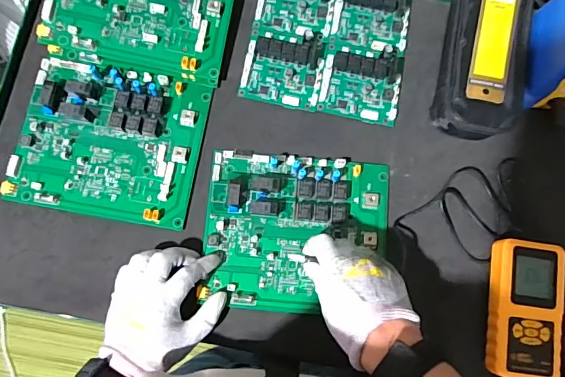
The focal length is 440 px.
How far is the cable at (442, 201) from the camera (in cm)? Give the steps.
Endpoints: (414, 243), (490, 182)
Physical size ~ 11.2 cm
Size in the image = sqrt((490 - 414)**2 + (243 - 182)**2) = 97 px
Depth = focal length * physical size / size in the image = 440 * 11.2 / 97 = 50.8 cm
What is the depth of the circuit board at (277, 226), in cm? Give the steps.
Endpoints: (203, 230), (386, 230)
Physical size ~ 19.9 cm
Size in the image = 386 - 203 = 183 px
Depth = focal length * physical size / size in the image = 440 * 19.9 / 183 = 47.8 cm
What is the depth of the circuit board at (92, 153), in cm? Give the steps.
Endpoints: (22, 124), (198, 157)
Physical size ~ 20.2 cm
Size in the image = sqrt((198 - 22)**2 + (157 - 124)**2) = 179 px
Depth = focal length * physical size / size in the image = 440 * 20.2 / 179 = 49.7 cm
